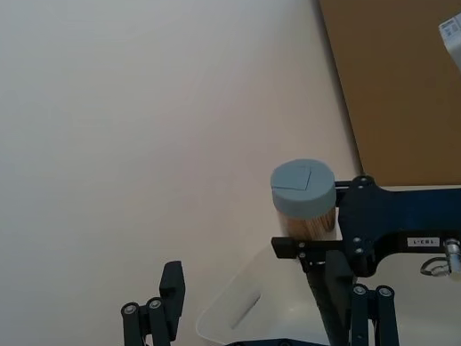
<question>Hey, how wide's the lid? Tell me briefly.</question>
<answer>From the image, the width of the lid is estimated at 4.7 cm.</answer>
